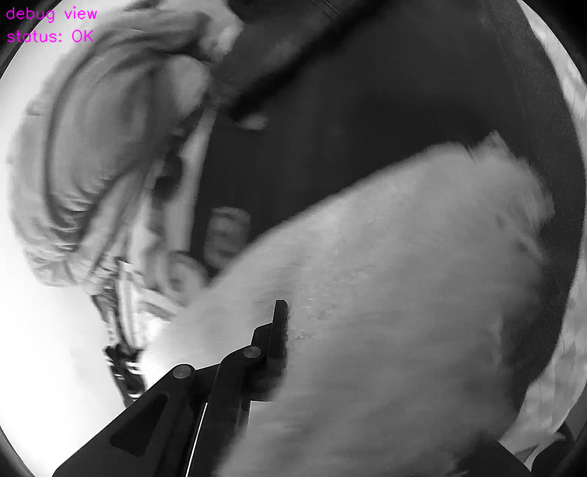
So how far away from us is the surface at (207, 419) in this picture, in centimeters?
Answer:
4.5
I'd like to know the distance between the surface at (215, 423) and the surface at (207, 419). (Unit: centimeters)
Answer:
0.3
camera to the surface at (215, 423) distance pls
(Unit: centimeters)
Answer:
4.4
